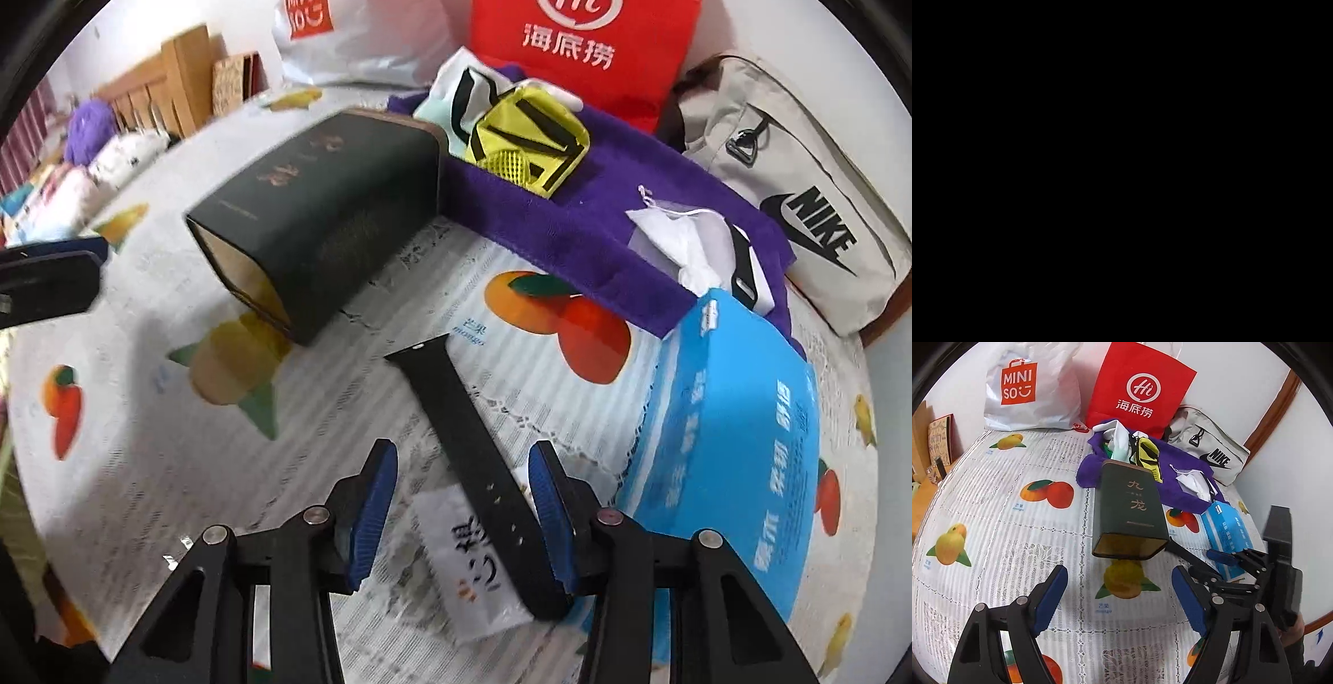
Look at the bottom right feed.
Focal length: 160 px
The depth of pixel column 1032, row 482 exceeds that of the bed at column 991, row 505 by 4.7 cm.
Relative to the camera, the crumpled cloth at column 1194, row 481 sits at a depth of 34.8 cm.
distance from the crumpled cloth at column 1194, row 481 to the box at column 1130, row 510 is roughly 25.7 cm
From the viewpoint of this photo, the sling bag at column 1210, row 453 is 40.8 cm away.
